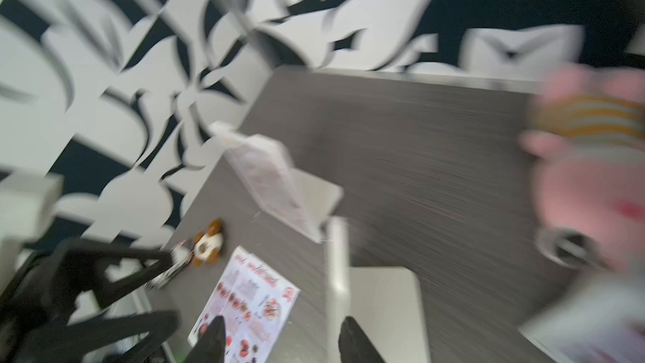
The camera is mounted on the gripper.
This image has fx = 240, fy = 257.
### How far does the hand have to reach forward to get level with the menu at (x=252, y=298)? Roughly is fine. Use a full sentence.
The remaining forward travel before the fingers are even with the menu at (x=252, y=298) is 28 cm.

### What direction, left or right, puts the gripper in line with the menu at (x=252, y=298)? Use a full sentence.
To center on the menu at (x=252, y=298), the arm must translate left.

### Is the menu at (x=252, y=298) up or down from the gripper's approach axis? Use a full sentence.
To aim directly at the menu at (x=252, y=298), the end effector must shift, in its own frame, down.

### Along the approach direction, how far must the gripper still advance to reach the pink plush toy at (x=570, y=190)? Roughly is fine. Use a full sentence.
The fingertips would come level with the pink plush toy at (x=570, y=190) after a forward move of 16 cm.

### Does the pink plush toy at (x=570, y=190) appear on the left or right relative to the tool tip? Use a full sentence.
Compared with the jaws, the pink plush toy at (x=570, y=190) is off to the right.

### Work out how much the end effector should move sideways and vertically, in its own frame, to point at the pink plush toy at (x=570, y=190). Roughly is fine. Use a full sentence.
Aligning the claw with the pink plush toy at (x=570, y=190) in gripper coordinates takes 28 cm to the right and 2 cm down.

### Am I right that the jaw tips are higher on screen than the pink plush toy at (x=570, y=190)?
No.

